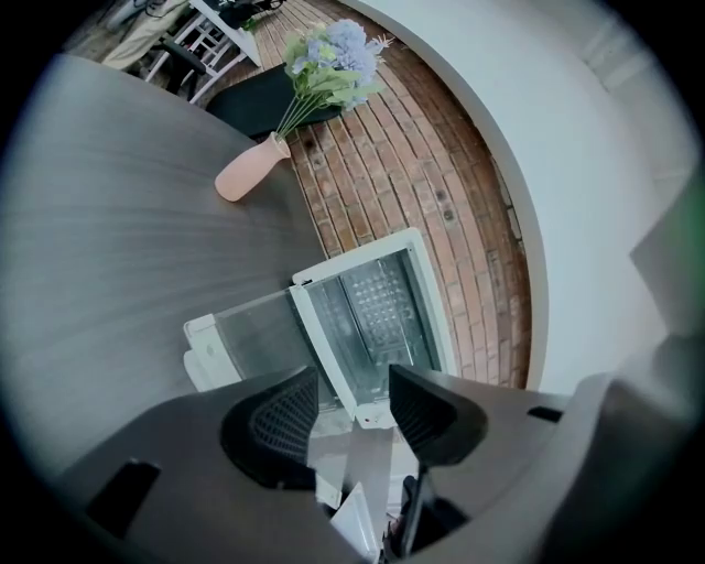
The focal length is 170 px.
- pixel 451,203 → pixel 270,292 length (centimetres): 58.1
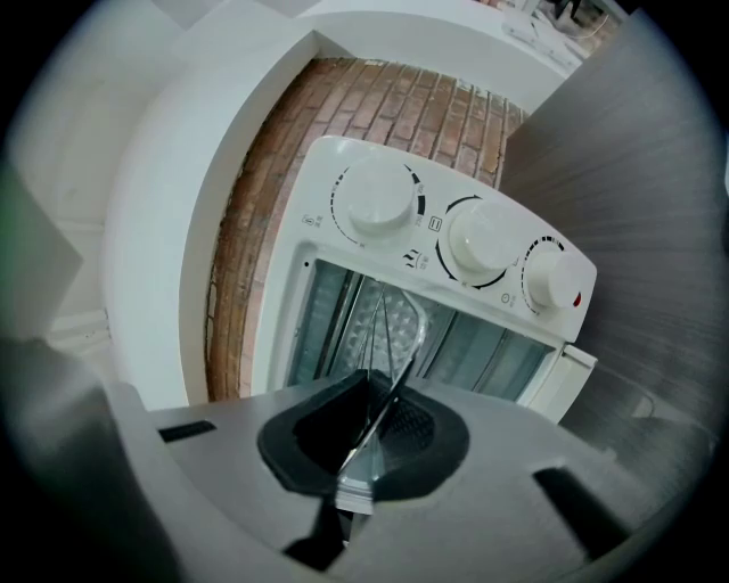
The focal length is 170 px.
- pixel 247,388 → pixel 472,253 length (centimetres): 71.8
